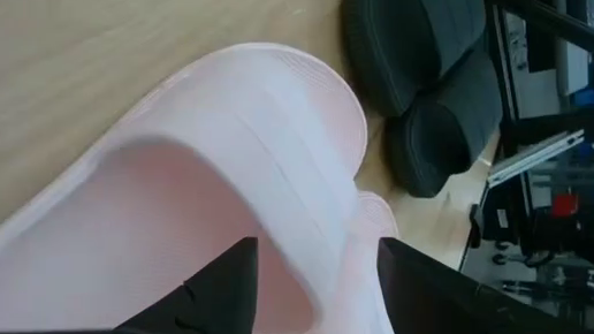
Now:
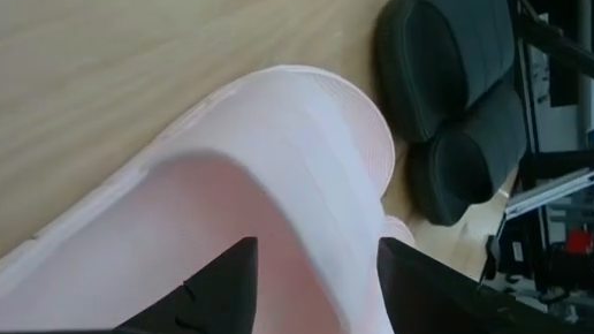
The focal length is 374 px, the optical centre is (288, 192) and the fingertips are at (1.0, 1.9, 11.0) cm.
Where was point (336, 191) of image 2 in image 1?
[302, 170]
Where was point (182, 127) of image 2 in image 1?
[134, 114]
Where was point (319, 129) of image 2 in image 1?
[281, 107]
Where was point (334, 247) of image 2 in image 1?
[302, 230]
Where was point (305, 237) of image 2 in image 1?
[271, 219]
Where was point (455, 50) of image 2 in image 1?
[425, 19]
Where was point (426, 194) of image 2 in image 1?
[404, 167]
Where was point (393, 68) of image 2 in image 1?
[361, 41]
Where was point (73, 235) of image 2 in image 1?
[25, 235]
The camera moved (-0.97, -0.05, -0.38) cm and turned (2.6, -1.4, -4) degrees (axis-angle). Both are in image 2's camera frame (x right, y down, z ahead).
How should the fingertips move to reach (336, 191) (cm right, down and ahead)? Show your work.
Match in image 1: (302, 170)
Lens distortion: small
With the camera's turn undone = (302, 170) rotated by (-2.6, 1.4, 4) degrees = (312, 188)
Disparity in x = 312 − 336 = -24 px
Pixels from centre = 312 − 288 = 24 px
Depth = (focal length × move right − pixels from centre × move ahead) ÷ disparity = (374 × (-0.97) − 24 × (-0.38)) ÷ (-24) = (-362.78 − (-9.12)) ÷ (-24) = -353.66 ÷ (-24) = 14.7 cm
Right of the camera = (x − centre x) × depth ÷ focal length = (336 − 288) × 14.7 ÷ 374 = 1.9 cm
Down from the camera = (y − centre y) × depth ÷ focal length = (191 − 192) × 14.7 ÷ 374 = 0.0 cm
From the fingertips = (right, down, depth) − fingertips = (1.9, 0.0, 14.7) − (1.0, 1.9, 11.0) = (0.9, -1.9, 3.7) cm
Between the fingers? no
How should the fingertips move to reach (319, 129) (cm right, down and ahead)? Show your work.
Match in image 1: (281, 107)
Lens distortion: small
With the camera's turn undone = (281, 107) rotated by (-2.6, 1.4, 4) degrees = (295, 125)
Disparity in x = 295 − 319 = -24 px
Pixels from centre = 295 − 288 = 7 px
Depth = (focal length × move right − pixels from centre × move ahead) ÷ disparity = (374 × (-0.97) − 7 × (-0.38)) ÷ (-24) = (-362.78 − (-2.66)) ÷ (-24) = -360.12 ÷ (-24) = 15.0 cm
Right of the camera = (x − centre x) × depth ÷ focal length = (319 − 288) × 15.0 ÷ 374 = 1.2 cm
Down from the camera = (y − centre y) × depth ÷ focal length = (129 − 192) × 15.0 ÷ 374 = -2.5 cm
From the fingertips = (right, down, depth) − fingertips = (1.2, -2.5, 15.0) − (1.0, 1.9, 11.0) = (0.2, -4.4, 4.0) cm
Between the fingers? no
